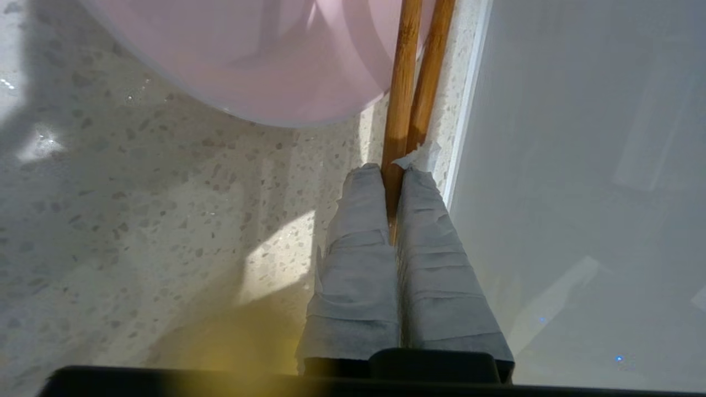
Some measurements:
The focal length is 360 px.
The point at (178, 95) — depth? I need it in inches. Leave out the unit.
4.7
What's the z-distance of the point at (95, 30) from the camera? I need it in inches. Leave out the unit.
3.9
